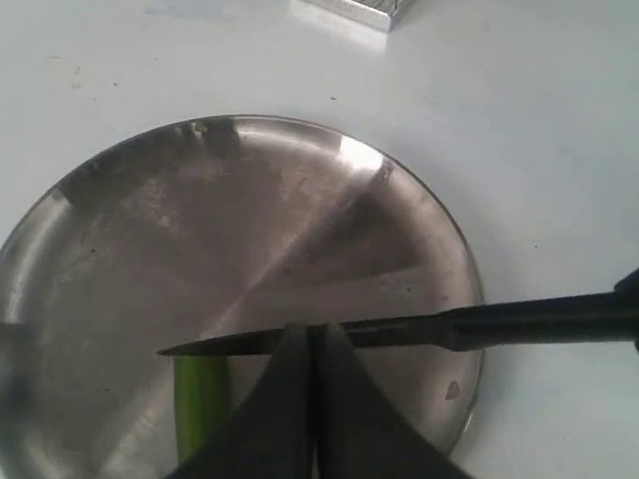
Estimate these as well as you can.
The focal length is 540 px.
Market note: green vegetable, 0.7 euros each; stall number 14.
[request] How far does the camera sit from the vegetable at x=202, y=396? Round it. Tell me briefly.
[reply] The camera is separated from the vegetable at x=202, y=396 by 10 inches.
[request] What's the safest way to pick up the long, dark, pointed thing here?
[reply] By the handle, away from the blade
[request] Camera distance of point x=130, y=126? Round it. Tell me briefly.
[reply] Relative to the camera, point x=130, y=126 sits at a depth of 15 inches.
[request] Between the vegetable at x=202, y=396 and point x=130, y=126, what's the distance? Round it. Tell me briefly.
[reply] The segment joining the vegetable at x=202, y=396 and point x=130, y=126 has a length of 9 inches.
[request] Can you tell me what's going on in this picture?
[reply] A black knife extends over a round metal plate holding a long green item, on a pale surface, with dark blurry gripper parts in the foreground.
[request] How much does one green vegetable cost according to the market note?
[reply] 0.7 euros
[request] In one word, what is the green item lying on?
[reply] Plate
